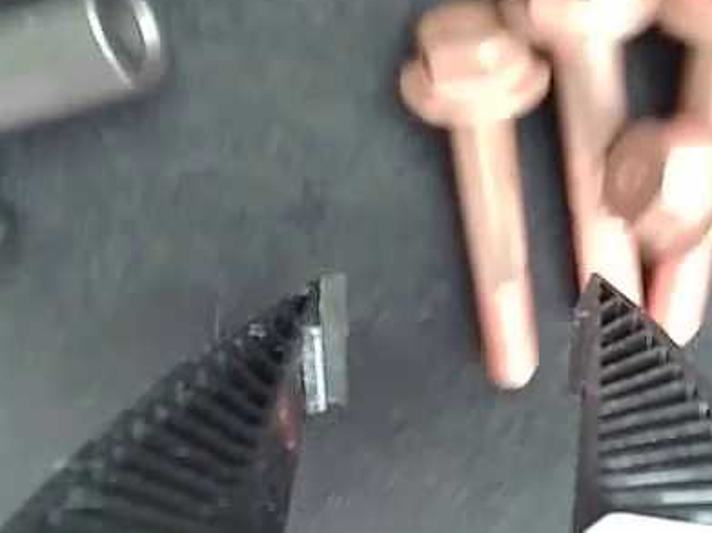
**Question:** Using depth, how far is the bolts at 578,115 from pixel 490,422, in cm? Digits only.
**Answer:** 7.3

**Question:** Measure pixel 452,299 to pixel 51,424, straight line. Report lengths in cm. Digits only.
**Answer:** 10.1

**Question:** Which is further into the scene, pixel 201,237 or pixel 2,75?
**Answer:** pixel 201,237

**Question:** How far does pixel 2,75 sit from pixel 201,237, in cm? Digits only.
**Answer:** 4.5

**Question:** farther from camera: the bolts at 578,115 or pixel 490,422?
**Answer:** pixel 490,422

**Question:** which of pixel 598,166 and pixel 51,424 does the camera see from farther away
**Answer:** pixel 51,424

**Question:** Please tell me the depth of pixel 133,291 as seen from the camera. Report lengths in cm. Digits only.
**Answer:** 17.2

